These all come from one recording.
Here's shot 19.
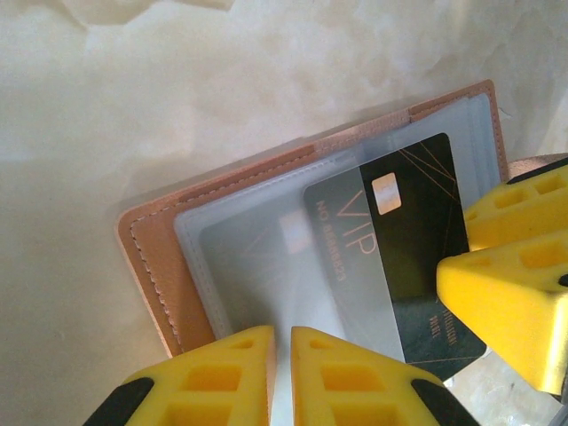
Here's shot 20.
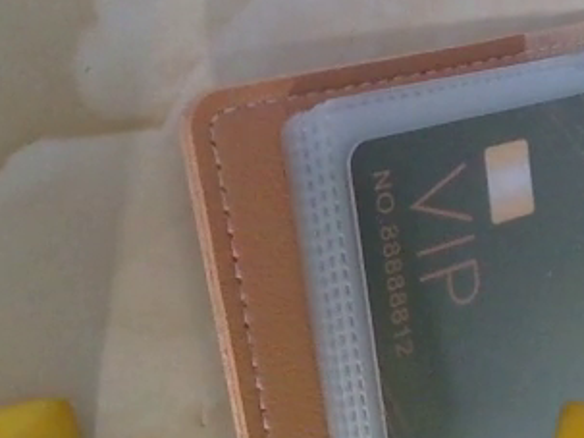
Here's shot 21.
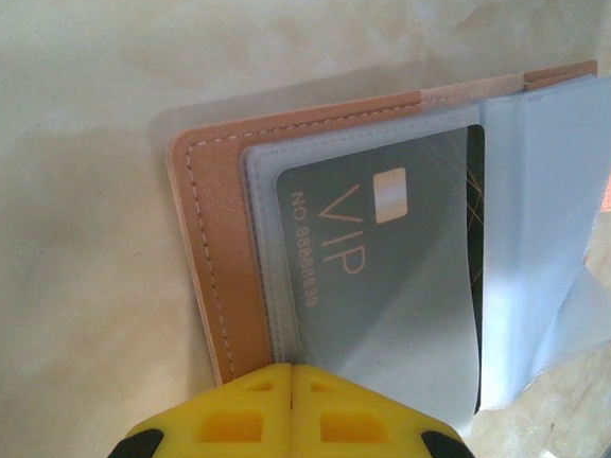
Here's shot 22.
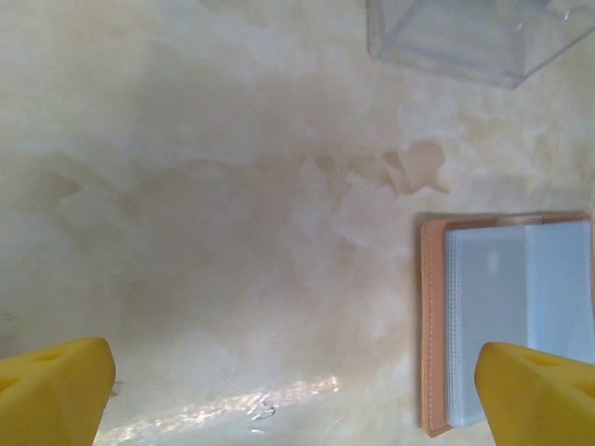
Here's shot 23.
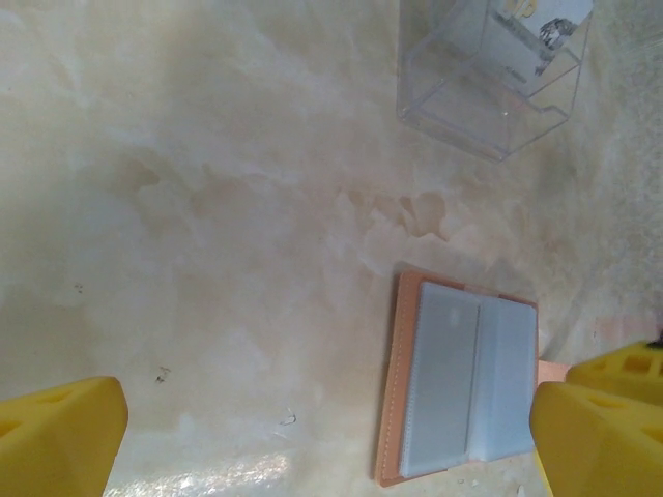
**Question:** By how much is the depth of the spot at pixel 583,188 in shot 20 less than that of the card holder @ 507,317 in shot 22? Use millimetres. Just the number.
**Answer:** 72

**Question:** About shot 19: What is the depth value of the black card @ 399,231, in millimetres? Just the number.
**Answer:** 111

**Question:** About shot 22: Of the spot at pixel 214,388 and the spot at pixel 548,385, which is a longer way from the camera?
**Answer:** spot at pixel 214,388

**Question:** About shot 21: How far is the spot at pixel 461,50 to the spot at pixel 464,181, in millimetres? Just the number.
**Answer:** 41

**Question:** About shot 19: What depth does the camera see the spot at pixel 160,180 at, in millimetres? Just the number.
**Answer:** 84

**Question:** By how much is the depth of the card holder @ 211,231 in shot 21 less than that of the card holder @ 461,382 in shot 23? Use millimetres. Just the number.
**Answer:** 148

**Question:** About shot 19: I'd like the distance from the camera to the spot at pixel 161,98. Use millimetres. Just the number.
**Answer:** 82

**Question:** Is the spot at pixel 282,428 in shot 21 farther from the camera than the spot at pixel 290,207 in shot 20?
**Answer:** no

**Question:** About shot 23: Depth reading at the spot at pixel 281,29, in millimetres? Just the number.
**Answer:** 169

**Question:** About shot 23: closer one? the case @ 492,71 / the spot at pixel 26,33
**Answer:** spot at pixel 26,33

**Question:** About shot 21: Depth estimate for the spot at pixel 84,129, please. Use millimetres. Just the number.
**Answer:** 68

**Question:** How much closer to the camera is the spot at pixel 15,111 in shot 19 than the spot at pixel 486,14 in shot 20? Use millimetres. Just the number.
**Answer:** 51

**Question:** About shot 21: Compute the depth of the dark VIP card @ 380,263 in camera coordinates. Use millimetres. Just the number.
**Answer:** 97

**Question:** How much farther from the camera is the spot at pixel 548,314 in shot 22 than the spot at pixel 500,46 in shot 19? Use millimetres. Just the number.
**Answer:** 59

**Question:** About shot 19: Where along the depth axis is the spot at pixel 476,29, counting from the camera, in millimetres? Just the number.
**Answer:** 143

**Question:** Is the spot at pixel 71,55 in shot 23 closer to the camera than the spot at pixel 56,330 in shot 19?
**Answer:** no

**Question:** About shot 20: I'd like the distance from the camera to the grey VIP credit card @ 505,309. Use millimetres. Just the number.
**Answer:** 116

